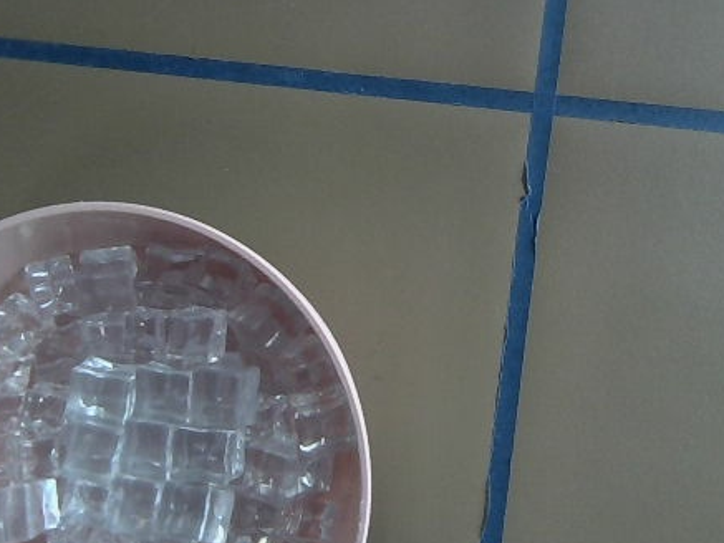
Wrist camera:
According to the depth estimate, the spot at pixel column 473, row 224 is 364 mm from the camera.
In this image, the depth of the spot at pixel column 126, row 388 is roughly 332 mm.
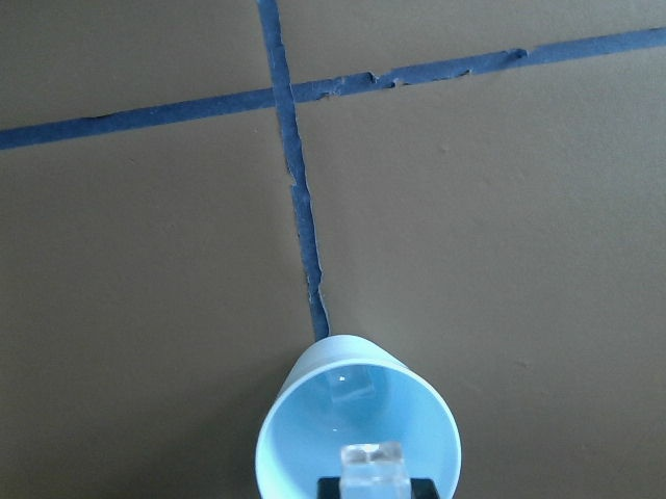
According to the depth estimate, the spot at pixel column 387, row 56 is 252 mm from the camera.
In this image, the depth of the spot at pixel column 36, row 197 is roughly 249 mm.
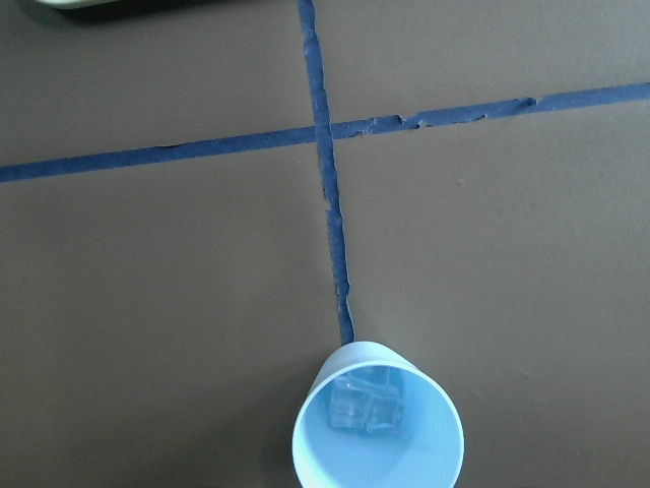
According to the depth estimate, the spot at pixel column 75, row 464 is 299 mm from the camera.
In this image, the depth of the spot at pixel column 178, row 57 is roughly 288 mm.
